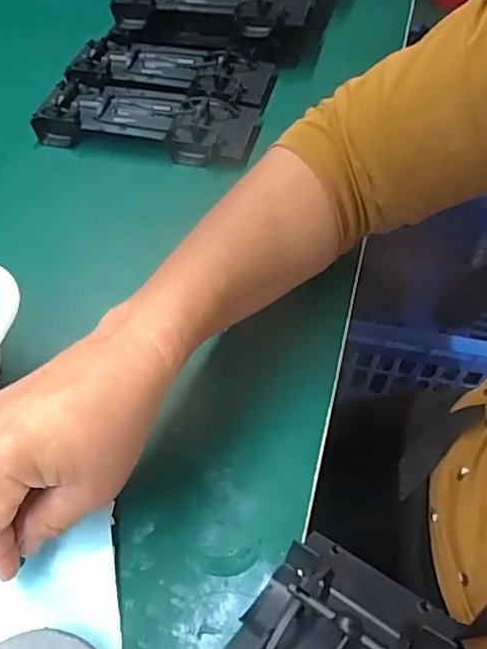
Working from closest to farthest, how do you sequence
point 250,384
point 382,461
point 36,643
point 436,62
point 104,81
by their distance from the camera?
point 36,643, point 436,62, point 250,384, point 382,461, point 104,81

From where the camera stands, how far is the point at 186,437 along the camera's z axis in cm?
33.5

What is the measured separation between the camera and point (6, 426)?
0.742 ft

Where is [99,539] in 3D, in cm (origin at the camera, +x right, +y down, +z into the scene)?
(-7.5, 11.2, 28.5)

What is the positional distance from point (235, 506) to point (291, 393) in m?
0.083

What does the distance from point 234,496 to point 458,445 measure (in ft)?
0.717

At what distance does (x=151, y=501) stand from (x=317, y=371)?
12.9 centimetres

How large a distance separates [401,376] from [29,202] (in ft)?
1.964

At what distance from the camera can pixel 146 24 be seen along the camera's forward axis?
582 mm

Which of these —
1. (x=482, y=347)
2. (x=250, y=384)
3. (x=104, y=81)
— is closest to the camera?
(x=250, y=384)

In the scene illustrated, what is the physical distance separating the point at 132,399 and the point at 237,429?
0.109 m

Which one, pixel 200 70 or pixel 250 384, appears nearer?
pixel 250 384

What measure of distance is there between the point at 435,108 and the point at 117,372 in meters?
0.199

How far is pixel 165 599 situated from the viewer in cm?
27.4

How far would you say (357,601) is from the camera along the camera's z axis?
260 mm

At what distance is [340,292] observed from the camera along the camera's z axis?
1.232 feet

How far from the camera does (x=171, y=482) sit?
0.314 m

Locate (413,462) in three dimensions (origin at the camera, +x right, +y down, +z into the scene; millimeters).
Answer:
(134, 111, 474)

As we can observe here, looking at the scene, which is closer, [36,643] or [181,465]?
[36,643]

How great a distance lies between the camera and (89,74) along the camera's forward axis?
0.544m

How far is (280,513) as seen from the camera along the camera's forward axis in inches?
11.94

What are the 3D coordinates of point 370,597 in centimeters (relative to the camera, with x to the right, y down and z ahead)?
(5.6, 12.4, 26.3)

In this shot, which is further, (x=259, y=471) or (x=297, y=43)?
(x=297, y=43)
